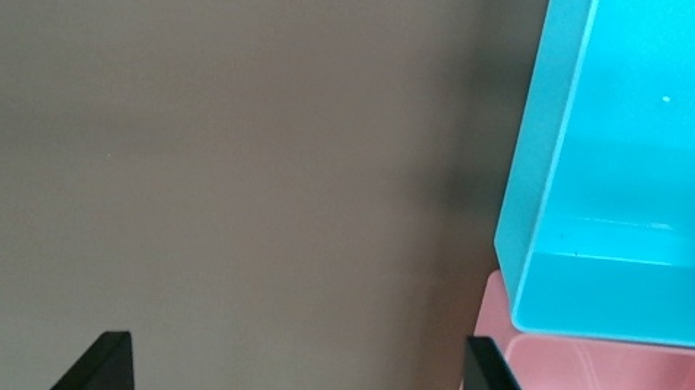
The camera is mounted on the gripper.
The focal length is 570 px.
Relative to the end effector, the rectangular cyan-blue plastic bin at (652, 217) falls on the right.
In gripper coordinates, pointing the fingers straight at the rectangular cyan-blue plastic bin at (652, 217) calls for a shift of 29 cm right and 4 cm down.
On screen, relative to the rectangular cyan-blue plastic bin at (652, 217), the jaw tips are lower.
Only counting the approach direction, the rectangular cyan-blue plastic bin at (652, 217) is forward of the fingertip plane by 32 cm.
